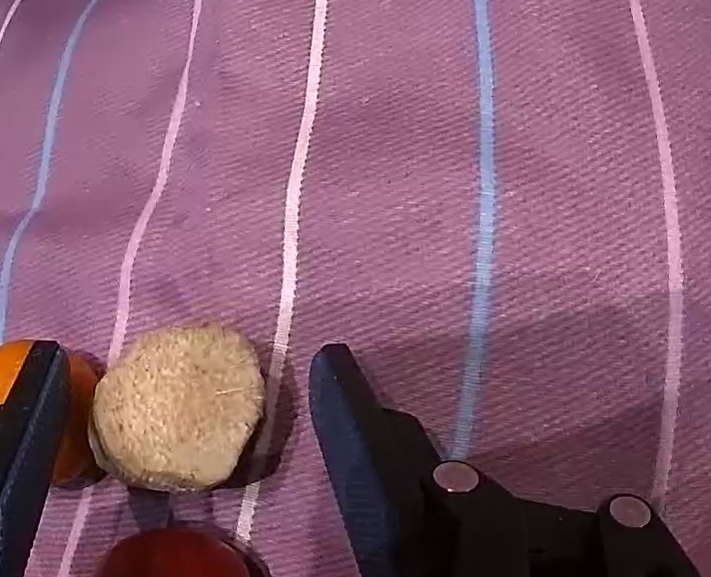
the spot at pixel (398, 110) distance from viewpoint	0.143 meters
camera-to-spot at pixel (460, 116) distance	0.140 meters
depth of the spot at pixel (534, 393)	0.122 meters
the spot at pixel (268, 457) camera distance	0.130 meters
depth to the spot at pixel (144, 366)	0.114 meters
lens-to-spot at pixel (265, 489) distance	0.128 meters
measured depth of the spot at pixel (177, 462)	0.109 meters
